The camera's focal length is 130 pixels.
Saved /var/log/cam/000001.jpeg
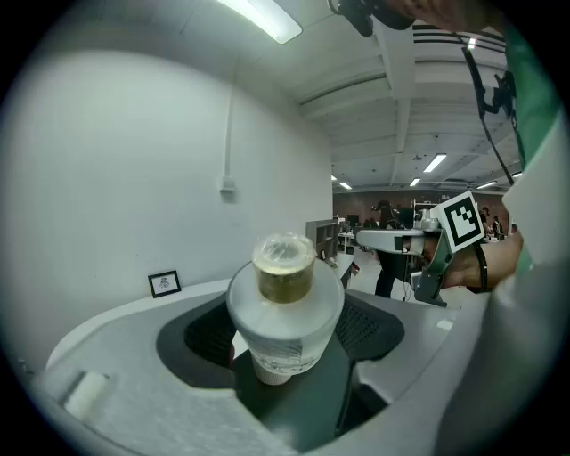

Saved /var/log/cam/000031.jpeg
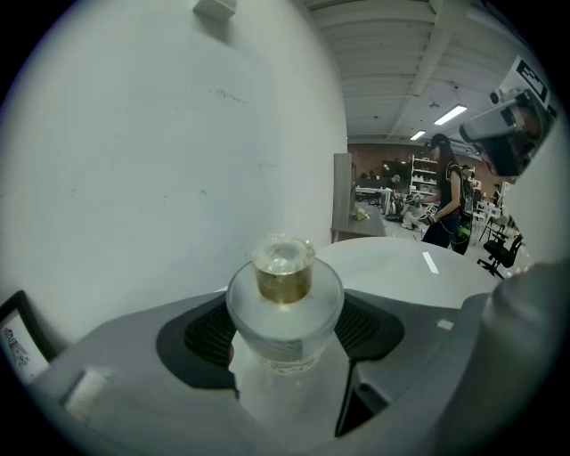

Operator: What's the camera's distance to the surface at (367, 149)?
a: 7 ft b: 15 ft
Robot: b
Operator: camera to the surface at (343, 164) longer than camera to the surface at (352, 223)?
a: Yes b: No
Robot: b
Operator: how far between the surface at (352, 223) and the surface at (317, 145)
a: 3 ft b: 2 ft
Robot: a
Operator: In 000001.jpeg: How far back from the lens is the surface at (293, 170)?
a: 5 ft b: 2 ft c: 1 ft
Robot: a
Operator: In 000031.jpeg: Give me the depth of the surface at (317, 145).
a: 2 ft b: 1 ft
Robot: a
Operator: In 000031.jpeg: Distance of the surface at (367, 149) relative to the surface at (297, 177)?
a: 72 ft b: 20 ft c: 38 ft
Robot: b
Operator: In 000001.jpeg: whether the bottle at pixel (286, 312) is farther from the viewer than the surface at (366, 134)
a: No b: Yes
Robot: a
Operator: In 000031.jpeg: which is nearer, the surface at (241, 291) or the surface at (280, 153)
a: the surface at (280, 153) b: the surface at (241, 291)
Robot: b
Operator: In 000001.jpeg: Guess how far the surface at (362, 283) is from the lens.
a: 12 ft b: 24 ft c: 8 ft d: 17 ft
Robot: c
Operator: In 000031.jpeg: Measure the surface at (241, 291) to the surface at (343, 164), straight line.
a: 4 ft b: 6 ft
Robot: a
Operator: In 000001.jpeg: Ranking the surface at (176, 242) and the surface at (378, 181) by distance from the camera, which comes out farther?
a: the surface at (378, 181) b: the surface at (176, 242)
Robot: a
